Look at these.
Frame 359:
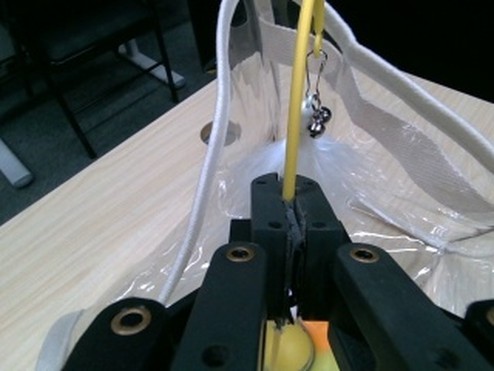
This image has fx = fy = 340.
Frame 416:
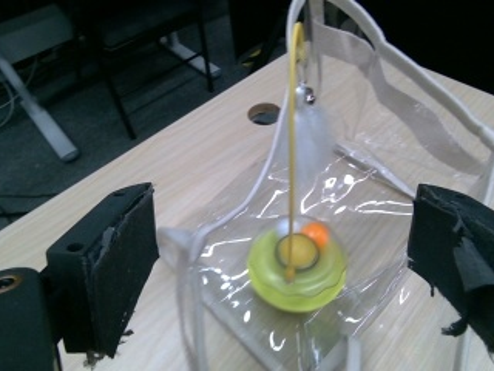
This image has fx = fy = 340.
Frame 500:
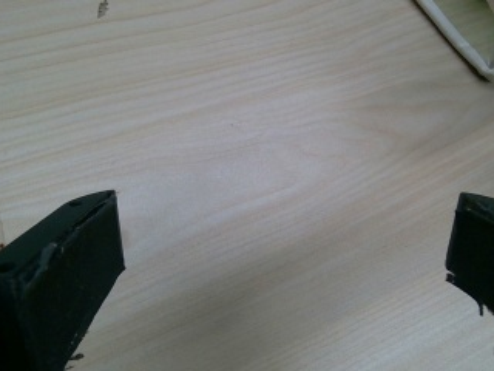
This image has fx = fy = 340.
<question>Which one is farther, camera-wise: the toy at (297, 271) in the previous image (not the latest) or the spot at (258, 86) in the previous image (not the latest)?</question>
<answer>The spot at (258, 86) in the previous image (not the latest), by depth.</answer>
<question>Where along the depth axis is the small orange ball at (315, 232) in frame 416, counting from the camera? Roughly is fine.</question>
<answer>Looks like 299mm.</answer>
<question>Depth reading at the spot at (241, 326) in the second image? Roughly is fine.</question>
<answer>Its depth is about 303mm.</answer>
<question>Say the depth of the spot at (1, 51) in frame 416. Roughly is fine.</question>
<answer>1336mm from the camera.</answer>
